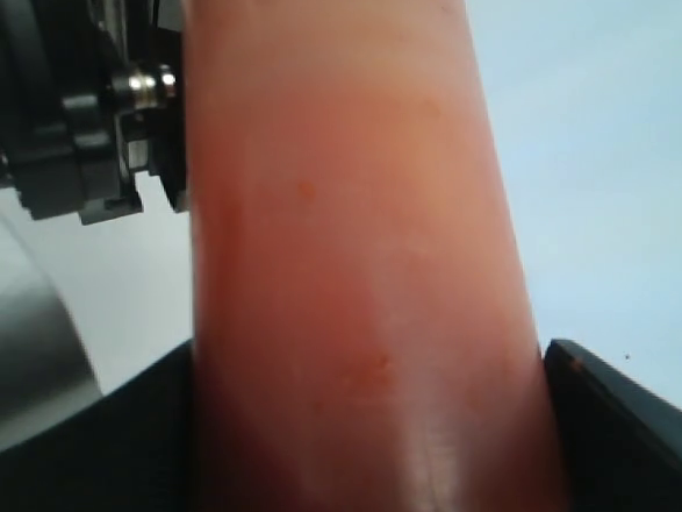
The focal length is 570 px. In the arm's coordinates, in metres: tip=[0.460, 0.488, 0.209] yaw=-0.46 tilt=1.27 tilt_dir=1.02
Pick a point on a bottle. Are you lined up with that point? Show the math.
Bottle: at (350, 261)
Where the gripper would land if it went straight down: (379, 410)
Gap right in the picture ≈ -0.019 m
Gap up in the picture ≈ -0.003 m
Picture right, in the arm's axes = (cos(yaw), sin(yaw)) = (cos(-0.46), sin(-0.46)) = (0.896, -0.444)
Picture up, in the arm's axes = (-sin(yaw), cos(yaw)) = (0.444, 0.896)
Move = gap right * picture right + gap up * picture up = -0.019 * (0.896, -0.444) + (-0.003) * (0.444, 0.896) = (-0.018, 0.006) m
Goal = tip + move = (0.460, 0.488) + (-0.018, 0.006) = (0.442, 0.494) m
Distance to move = sqrt((-0.018)^2 + 0.006^2) = 0.019 m
Lined up (within 0.02 m)? 0.019 < 0.02, so yes
